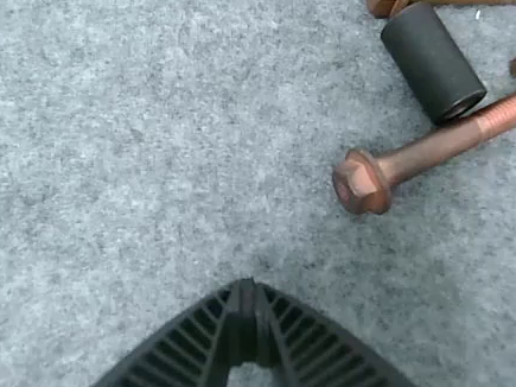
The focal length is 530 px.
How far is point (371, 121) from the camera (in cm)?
17.0
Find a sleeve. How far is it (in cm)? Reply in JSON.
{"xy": [433, 62], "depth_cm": 15.9}
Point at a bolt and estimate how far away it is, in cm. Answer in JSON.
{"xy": [443, 138], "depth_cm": 15.8}
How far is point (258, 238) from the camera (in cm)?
15.9
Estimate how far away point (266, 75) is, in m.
0.173
